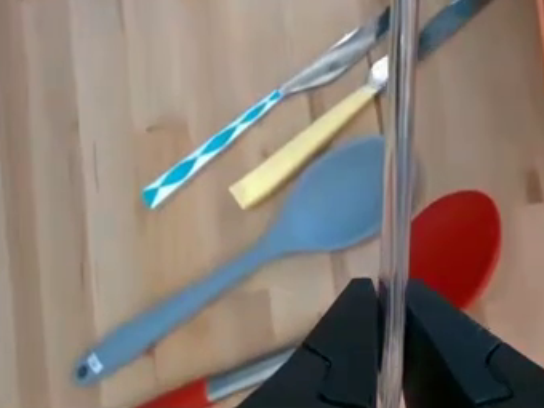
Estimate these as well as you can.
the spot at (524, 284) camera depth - 11.0 inches
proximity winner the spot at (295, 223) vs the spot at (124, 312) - the spot at (295, 223)
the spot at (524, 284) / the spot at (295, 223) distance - 5.5 inches
